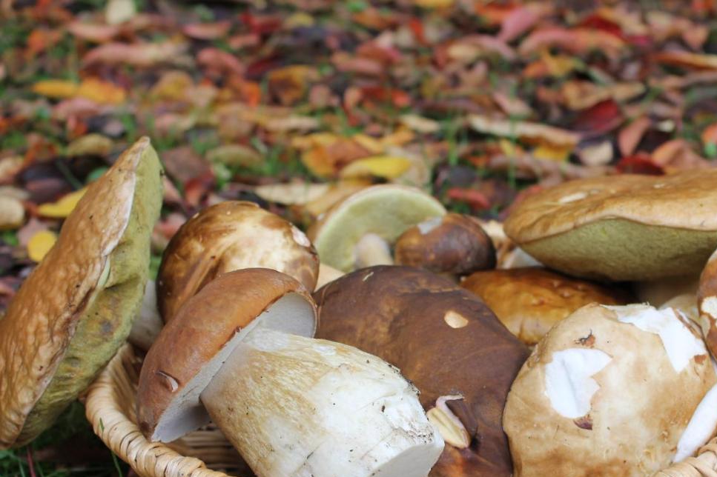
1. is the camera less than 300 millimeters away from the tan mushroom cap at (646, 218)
No
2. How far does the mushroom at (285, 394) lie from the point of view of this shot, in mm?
706 millimeters
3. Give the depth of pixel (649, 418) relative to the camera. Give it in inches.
28.1 inches
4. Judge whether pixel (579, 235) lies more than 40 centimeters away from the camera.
Yes
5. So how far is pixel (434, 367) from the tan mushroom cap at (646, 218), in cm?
14.8 centimeters
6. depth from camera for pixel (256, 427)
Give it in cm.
71.2 centimeters
